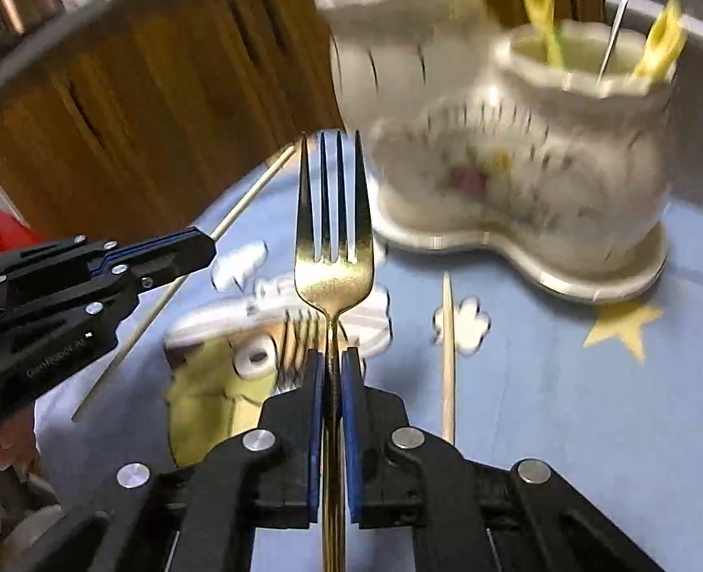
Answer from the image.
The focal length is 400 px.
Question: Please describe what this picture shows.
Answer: A black gripper holds a fork upright above a blue patterned cloth, with wooden sticks, another gripper and a decorated ceramic holder nearby.

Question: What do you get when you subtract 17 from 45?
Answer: Subtracting 17 from 45 gives 28.

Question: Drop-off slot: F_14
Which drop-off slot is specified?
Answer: The specified drop-off slot is F_14.

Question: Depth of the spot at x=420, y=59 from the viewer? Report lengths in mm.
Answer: 146 millimetres

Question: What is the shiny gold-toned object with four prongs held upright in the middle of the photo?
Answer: It is a metal fork.

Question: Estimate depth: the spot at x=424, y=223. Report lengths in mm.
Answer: 220 millimetres

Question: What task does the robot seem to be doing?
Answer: Picking up and moving cutlery

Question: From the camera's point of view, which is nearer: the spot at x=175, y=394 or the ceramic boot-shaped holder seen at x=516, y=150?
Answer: The ceramic boot-shaped holder seen at x=516, y=150

